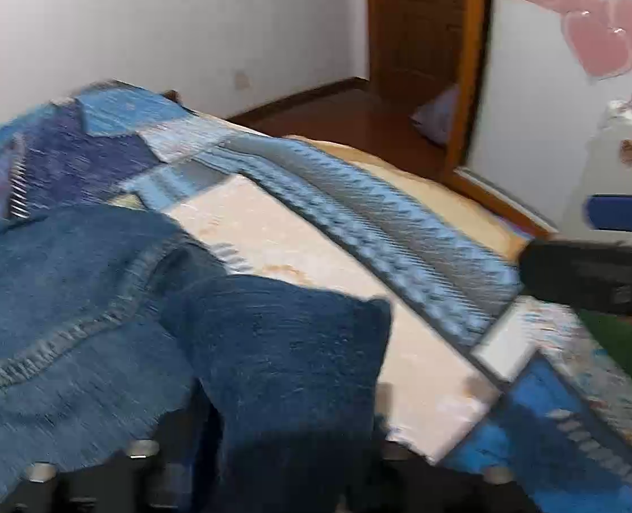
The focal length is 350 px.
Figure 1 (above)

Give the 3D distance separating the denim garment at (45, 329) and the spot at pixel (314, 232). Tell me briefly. Around 19.3 cm, point to point.
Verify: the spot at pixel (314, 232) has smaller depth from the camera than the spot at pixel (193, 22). yes
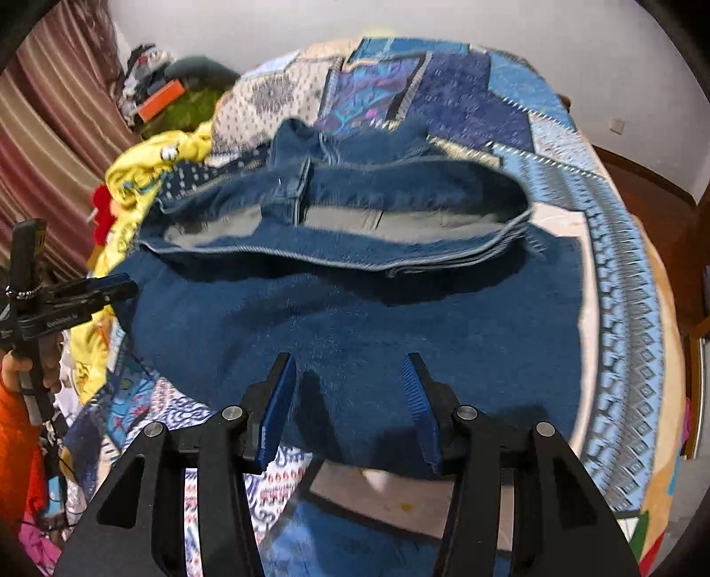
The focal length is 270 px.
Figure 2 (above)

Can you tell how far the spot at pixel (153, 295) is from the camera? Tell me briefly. 21.9 cm or so.
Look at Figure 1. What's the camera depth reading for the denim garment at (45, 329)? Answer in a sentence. It's roughly 12.0 cm from the lens.
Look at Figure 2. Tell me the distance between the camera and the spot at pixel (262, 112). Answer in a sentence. That's 44.7 cm.
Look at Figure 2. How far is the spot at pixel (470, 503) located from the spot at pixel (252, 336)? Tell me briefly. Around 15.9 cm.
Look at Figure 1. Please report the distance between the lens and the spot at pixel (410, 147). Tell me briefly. Maybe 151.3 cm.
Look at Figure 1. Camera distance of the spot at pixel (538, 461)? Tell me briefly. Roughly 12.8 cm.
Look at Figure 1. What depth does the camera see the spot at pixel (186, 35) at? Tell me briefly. Somewhere near 120.0 cm.
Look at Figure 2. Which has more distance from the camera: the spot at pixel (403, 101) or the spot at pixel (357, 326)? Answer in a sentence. The spot at pixel (403, 101) is more distant.
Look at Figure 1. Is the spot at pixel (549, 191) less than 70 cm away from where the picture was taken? no
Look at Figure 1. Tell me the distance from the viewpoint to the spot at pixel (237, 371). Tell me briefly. Close to 9.3 cm.
